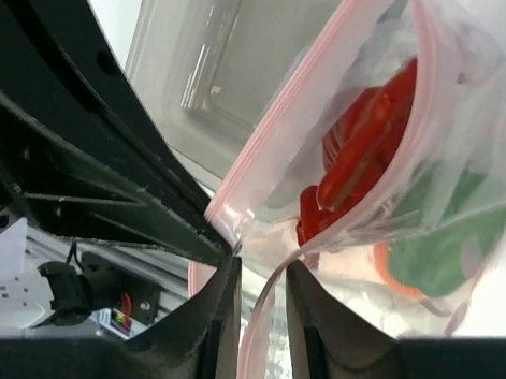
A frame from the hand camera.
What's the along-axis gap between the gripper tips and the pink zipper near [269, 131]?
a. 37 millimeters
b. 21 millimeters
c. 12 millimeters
a
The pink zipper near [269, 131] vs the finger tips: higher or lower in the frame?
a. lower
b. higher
b
